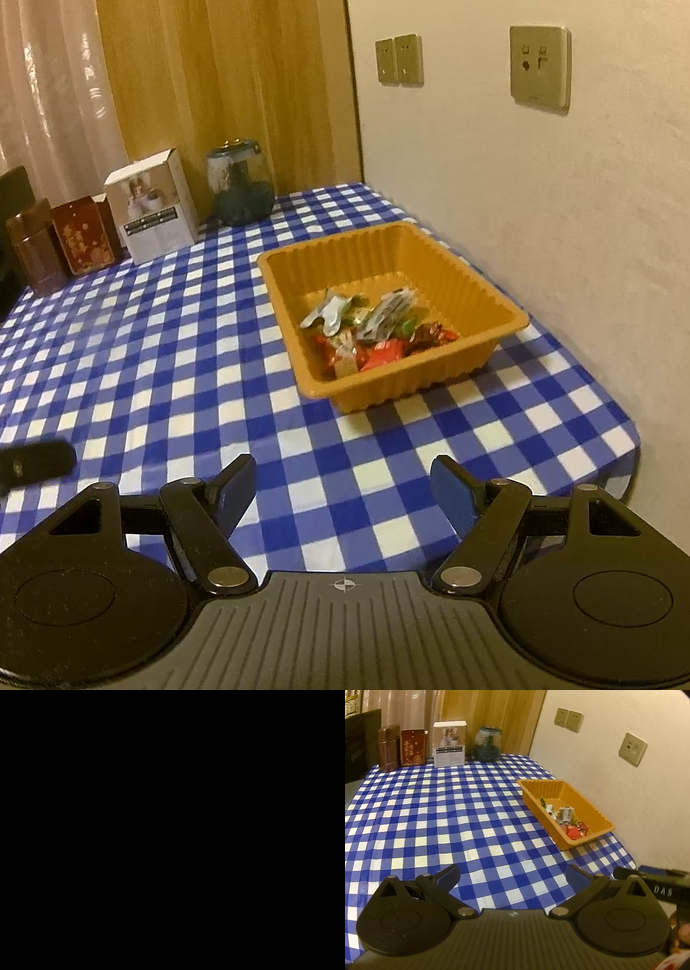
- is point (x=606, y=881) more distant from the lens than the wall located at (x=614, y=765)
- no
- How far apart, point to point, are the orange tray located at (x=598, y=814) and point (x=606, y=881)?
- 44.3 centimeters
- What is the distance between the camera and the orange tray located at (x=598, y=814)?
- 45.9 centimeters
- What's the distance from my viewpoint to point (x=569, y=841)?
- 32.7 centimeters
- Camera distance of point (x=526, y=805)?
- 50.8 centimeters
